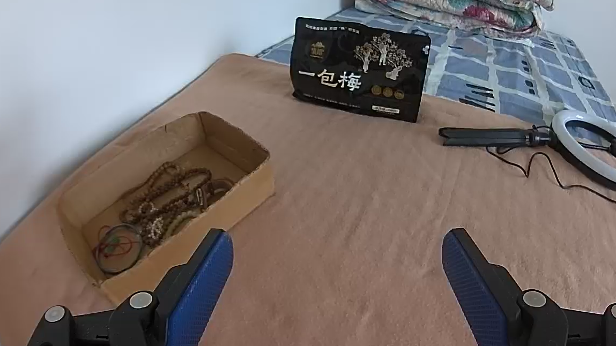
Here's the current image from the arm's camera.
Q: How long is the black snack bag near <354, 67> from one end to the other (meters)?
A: 0.235
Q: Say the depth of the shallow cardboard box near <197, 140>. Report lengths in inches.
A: 18.7
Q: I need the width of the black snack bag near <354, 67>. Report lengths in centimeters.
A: 15.0
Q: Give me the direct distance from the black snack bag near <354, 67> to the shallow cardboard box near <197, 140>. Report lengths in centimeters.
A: 28.4
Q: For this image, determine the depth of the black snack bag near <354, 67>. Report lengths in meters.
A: 0.550
